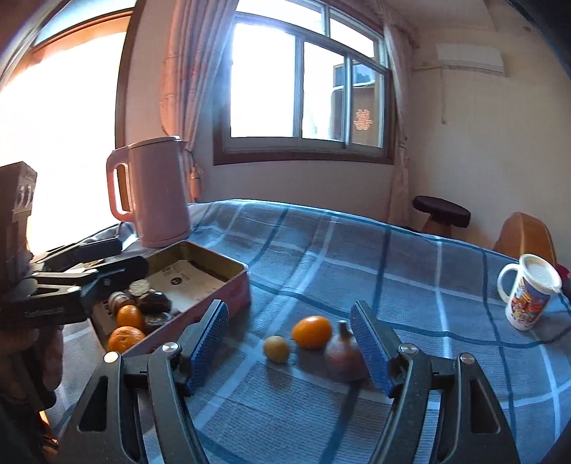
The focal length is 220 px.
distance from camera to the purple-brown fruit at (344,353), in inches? approximately 6.4 inches
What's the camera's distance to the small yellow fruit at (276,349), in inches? approximately 7.5 inches
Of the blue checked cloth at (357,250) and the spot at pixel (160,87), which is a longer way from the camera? the spot at pixel (160,87)
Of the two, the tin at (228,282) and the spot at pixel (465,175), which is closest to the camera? the tin at (228,282)
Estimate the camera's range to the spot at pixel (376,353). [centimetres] approximately 7.9 centimetres
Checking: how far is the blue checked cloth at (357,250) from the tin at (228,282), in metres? approximately 0.226 metres
